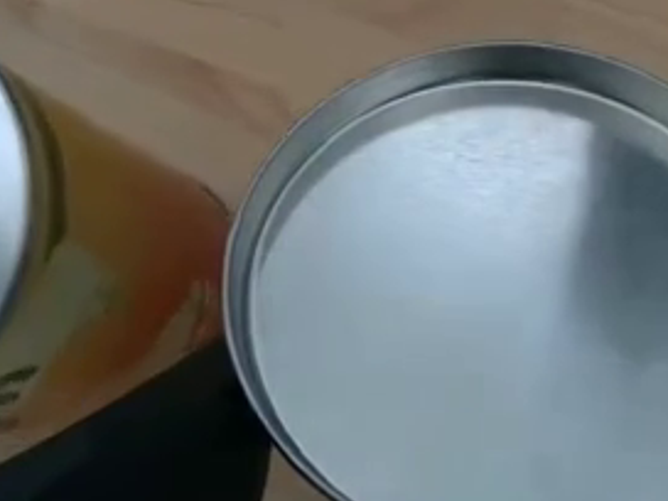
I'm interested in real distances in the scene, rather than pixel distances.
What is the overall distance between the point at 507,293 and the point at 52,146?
0.079m

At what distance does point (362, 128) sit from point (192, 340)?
9.7 centimetres

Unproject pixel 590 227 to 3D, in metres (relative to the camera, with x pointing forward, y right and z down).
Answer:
(0.096, 0.032, -0.003)

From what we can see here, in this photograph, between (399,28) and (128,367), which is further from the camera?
(399,28)

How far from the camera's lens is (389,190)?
10.3 centimetres

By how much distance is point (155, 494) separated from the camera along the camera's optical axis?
0.231ft

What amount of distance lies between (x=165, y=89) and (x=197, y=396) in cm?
32.9

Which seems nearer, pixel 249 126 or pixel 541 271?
pixel 541 271

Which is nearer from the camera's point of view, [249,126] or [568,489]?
[568,489]

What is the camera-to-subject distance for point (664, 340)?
0.089 metres

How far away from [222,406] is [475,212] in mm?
39

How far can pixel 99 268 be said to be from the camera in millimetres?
143

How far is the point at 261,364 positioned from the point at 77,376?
66 millimetres

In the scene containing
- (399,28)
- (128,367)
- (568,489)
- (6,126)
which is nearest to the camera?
(568,489)

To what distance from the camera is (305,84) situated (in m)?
0.379

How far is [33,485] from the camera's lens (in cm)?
6.6

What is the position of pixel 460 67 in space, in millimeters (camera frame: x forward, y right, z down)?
(109, 18, -25)

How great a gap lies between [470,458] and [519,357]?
13 millimetres

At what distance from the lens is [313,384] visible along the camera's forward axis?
0.094 meters

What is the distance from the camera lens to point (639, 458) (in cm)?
8.5

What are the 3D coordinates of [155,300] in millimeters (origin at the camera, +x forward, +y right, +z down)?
(165, -34, 10)

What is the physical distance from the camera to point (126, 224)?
0.500 feet

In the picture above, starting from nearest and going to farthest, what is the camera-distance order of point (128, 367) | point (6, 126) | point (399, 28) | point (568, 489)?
point (568, 489) → point (6, 126) → point (128, 367) → point (399, 28)
